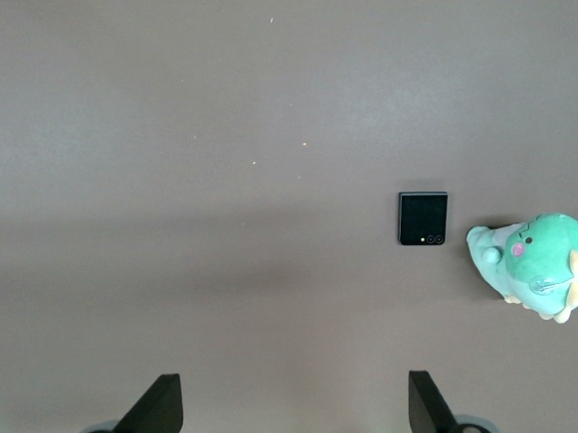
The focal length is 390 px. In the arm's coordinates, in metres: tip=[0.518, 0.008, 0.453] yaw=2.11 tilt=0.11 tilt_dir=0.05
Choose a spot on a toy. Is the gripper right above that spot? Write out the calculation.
Toy: at (542, 262)
Spot straight below the gripper: (325, 217)
Error right in the image ~ 0.258 m
Error up in the image ~ -0.028 m
Image right, in the arm's axes = (cos(yaw), sin(yaw)) = (cos(2.11), sin(2.11)) = (-0.513, 0.858)
Image up, in the arm's axes = (-sin(yaw), cos(yaw)) = (-0.858, -0.513)
Move = error right * image right + error up * image up = 0.258 * (-0.513, 0.858) + (-0.028) * (-0.858, -0.513) = (-0.108, 0.236) m
Goal = tip + move = (0.518, 0.008) + (-0.108, 0.236) = (0.410, 0.244) m
Distance to move = sqrt((-0.108)**2 + 0.236**2) = 0.260 m
Lined up (within 0.02 m)? 0.260 >= 0.02, so no
